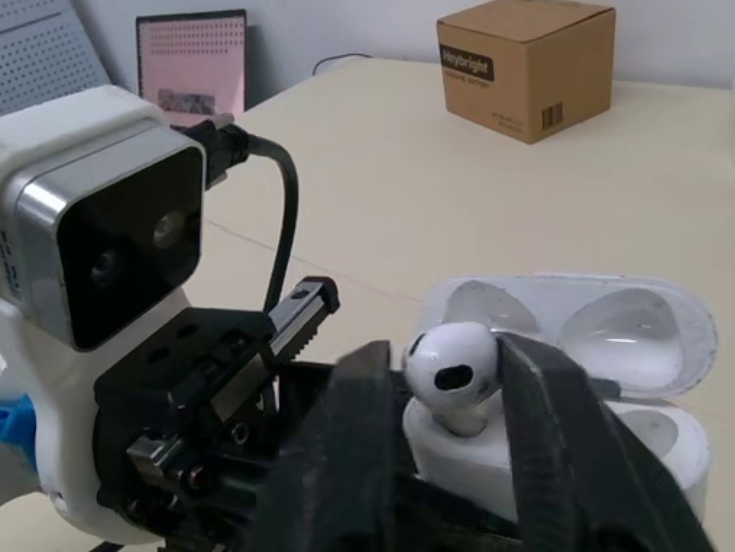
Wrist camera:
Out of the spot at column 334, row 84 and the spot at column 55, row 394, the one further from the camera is the spot at column 334, row 84.
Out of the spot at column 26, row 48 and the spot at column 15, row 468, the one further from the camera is the spot at column 26, row 48.
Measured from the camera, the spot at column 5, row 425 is 0.162 m away.
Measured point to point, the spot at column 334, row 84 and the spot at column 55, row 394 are 0.751 m apart.
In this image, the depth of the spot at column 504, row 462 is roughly 0.093 m.
